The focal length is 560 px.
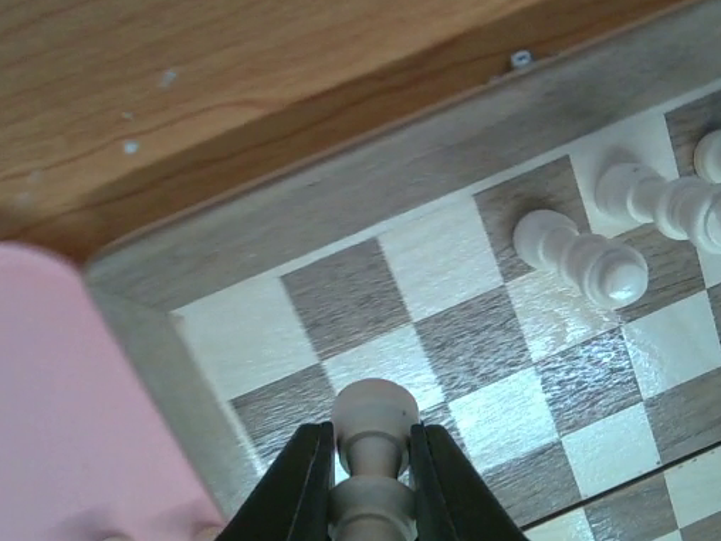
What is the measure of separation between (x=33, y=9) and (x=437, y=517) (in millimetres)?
174

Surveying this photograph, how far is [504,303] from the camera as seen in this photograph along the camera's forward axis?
171 millimetres

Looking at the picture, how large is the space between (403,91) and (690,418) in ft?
0.485

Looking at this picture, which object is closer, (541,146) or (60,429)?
(541,146)

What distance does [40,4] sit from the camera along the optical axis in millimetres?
158

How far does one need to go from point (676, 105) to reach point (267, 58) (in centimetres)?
12.2

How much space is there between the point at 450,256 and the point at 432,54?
6.4 centimetres

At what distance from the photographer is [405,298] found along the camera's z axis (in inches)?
6.61

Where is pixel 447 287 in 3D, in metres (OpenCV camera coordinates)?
(0.027, 0.005, 0.168)

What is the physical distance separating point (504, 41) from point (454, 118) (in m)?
0.040

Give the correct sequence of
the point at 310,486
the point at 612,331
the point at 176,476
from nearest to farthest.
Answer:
the point at 310,486 < the point at 612,331 < the point at 176,476

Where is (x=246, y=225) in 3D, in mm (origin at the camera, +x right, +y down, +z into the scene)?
(-32, -13, 157)

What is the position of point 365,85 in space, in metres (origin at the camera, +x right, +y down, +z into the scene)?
(0.002, -0.058, 0.173)

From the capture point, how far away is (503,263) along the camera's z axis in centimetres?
16.8

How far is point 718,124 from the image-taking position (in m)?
0.162

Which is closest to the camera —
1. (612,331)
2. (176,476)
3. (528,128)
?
(528,128)

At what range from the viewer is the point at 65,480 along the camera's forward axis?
0.199 metres

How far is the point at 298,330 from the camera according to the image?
0.167 meters

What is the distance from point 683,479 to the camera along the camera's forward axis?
19.6 cm

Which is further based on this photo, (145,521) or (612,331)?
(145,521)

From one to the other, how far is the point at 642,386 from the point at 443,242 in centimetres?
8.7

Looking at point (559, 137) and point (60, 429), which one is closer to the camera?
point (559, 137)

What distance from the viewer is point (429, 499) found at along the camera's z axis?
0.066 metres
